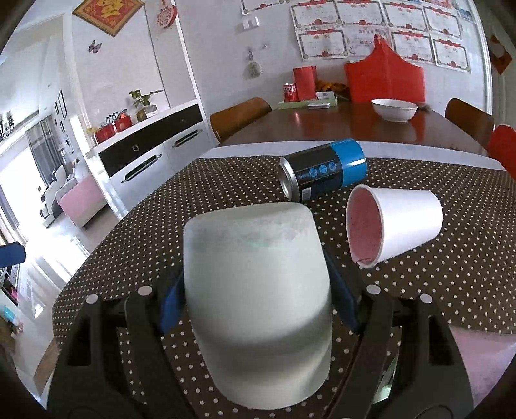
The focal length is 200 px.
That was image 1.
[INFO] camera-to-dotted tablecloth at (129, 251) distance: 26.0 centimetres
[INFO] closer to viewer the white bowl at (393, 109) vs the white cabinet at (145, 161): the white bowl
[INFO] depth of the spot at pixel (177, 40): 109.0 centimetres
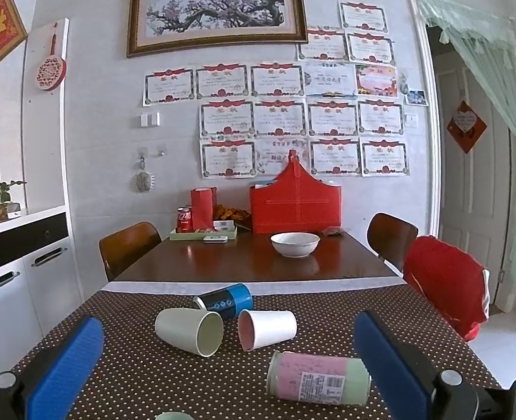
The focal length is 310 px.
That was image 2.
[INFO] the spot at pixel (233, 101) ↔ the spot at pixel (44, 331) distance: 159.0 centimetres
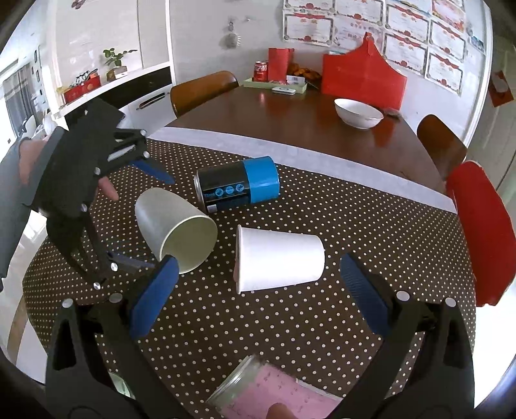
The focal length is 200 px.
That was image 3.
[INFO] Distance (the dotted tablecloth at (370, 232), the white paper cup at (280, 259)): 17.7 centimetres
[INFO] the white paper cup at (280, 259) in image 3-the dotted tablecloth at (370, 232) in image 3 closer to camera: the white paper cup
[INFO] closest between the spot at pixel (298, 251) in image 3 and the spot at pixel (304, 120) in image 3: the spot at pixel (298, 251) in image 3
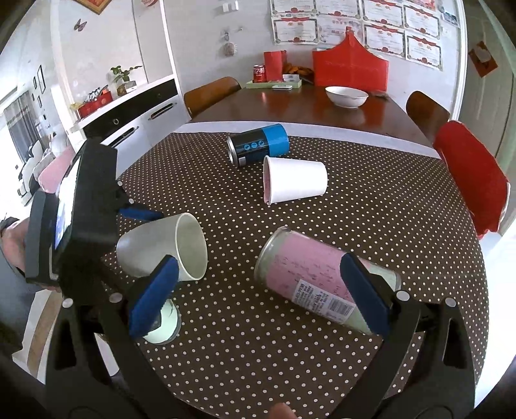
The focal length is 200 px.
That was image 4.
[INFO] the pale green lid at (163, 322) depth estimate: 16.4 centimetres
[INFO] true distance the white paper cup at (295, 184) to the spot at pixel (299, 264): 13.6 centimetres
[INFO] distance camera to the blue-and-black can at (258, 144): 36.4 centimetres
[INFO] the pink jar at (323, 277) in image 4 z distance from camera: 15.5 centimetres
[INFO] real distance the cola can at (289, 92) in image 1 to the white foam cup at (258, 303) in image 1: 109.0 centimetres
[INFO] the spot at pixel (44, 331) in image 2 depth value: 126.7 centimetres
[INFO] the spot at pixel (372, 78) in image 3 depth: 67.0 centimetres
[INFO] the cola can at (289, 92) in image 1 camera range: 94.8 centimetres
